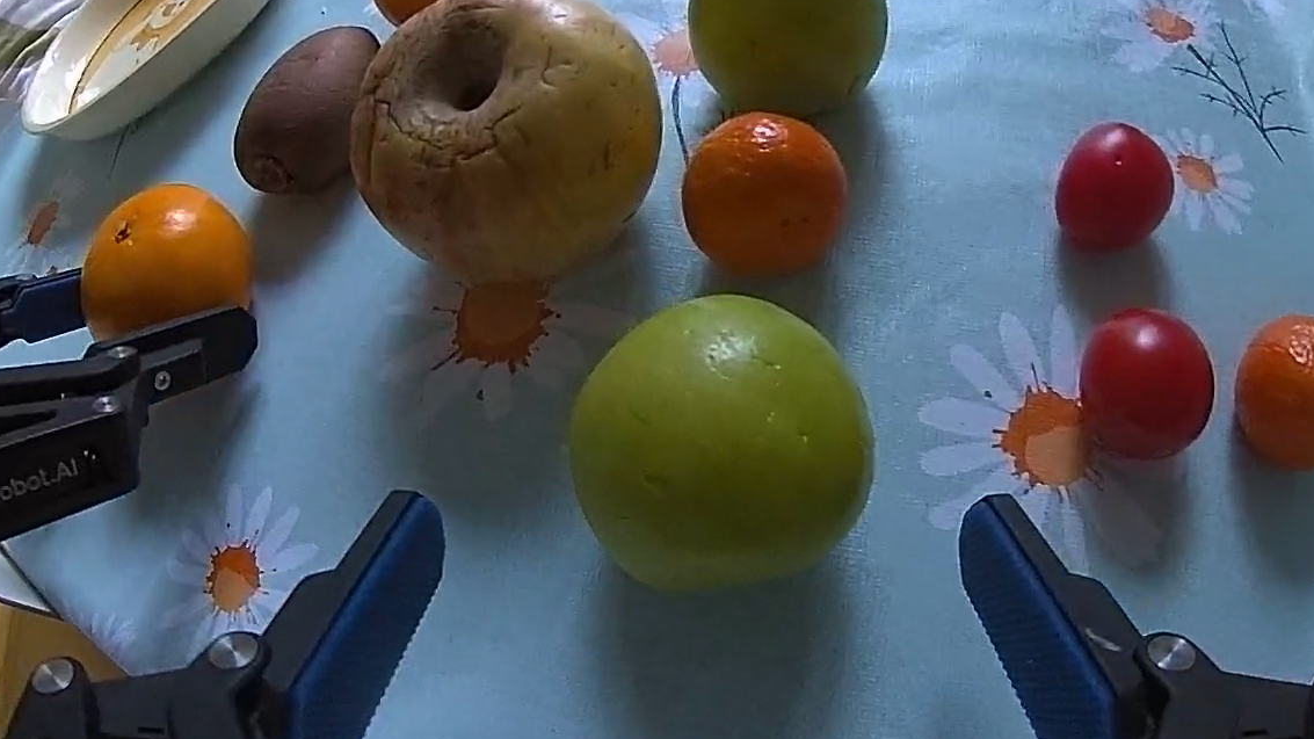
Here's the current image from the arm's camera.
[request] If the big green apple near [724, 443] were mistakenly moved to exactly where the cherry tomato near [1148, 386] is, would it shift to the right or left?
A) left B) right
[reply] B
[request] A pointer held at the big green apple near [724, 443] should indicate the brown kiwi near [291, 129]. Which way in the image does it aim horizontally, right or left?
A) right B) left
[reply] B
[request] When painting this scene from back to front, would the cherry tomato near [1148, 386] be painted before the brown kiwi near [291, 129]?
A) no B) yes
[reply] A
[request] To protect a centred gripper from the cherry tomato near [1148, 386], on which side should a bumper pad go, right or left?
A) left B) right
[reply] B
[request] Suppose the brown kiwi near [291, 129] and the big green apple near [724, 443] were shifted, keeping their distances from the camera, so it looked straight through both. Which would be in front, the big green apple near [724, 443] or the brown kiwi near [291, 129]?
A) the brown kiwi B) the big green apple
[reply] B
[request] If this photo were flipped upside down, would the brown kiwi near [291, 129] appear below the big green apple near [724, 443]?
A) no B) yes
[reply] B
